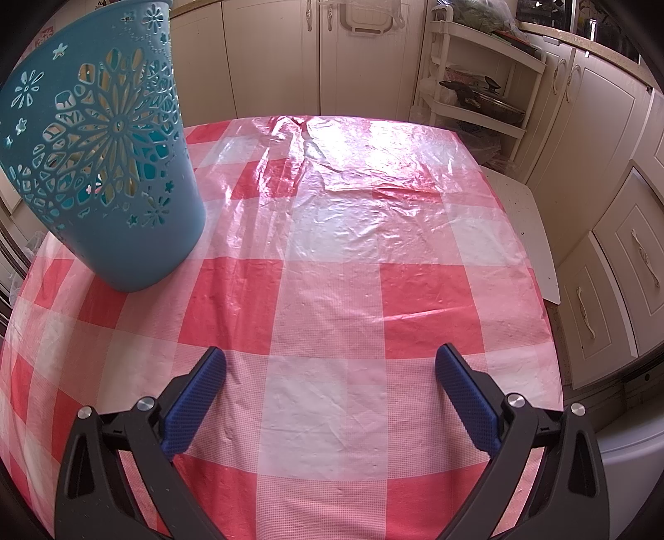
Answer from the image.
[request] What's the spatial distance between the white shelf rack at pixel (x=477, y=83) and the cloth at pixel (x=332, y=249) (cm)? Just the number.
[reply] 96.4
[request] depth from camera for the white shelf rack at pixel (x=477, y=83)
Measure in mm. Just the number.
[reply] 599
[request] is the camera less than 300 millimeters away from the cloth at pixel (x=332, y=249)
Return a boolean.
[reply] true
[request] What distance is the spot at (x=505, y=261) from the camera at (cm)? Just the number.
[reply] 14.5
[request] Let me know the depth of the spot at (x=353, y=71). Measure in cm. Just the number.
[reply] 71.8
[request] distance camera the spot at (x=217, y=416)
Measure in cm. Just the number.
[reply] 9.7
